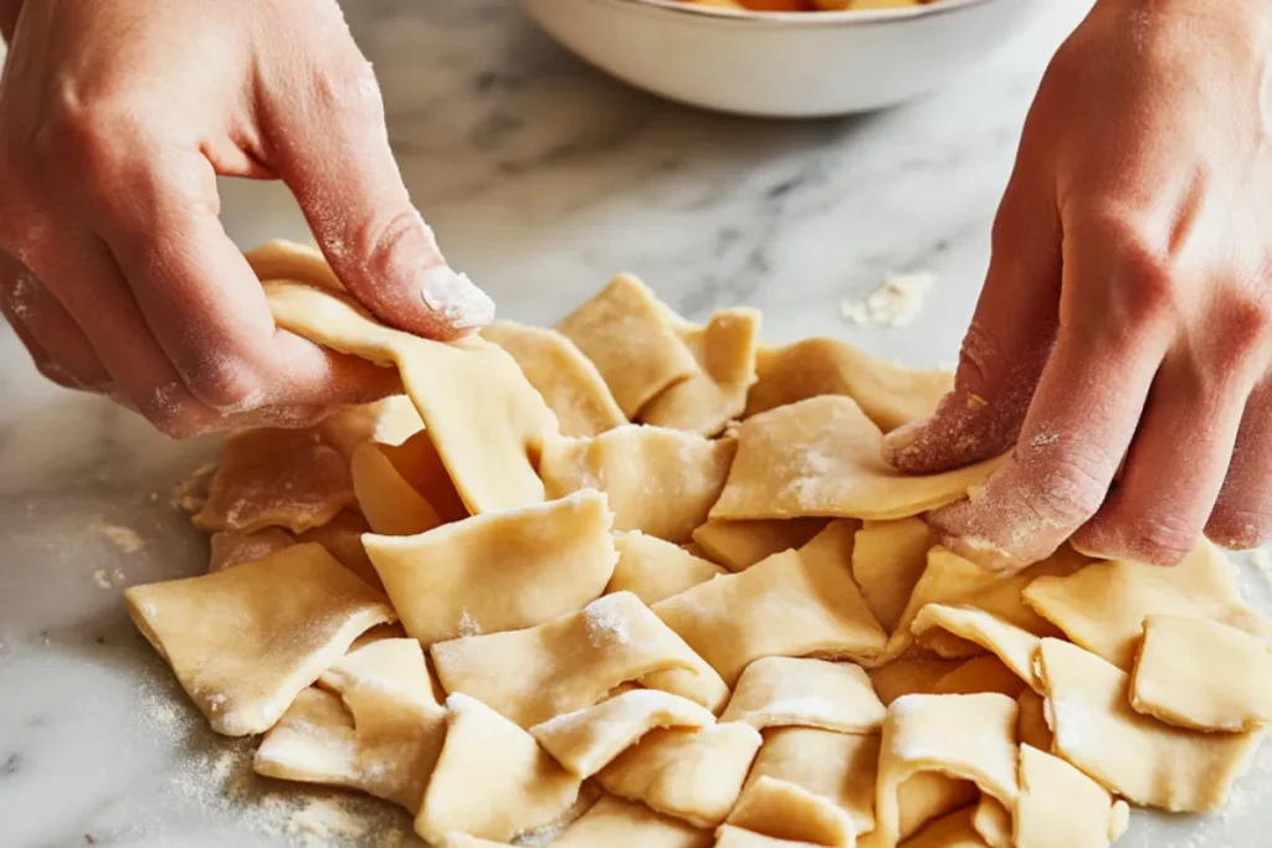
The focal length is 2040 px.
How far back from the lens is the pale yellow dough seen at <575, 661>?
43.2 centimetres
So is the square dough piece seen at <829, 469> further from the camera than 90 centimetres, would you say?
No
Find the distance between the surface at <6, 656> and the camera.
45.1 centimetres
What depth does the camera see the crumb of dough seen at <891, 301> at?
53.9 centimetres
